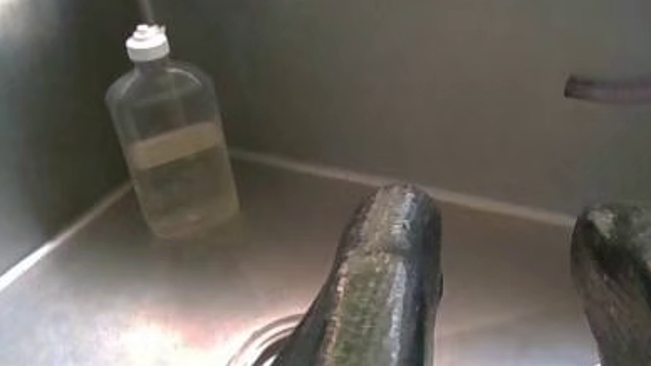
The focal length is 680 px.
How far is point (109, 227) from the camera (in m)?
0.554
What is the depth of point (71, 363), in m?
0.445
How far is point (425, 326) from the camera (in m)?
0.068
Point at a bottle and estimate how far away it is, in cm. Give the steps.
Location: (165, 106)
Opposite edges: (137, 26), (203, 230)
Apparent size = sqrt((203 - 137)^2 + (230 - 26)^2) = 214 px
Physical size: about 16.5 cm
Depth = focal length * physical size / apparent size = 680 * 16.5 / 214 = 52.4 cm
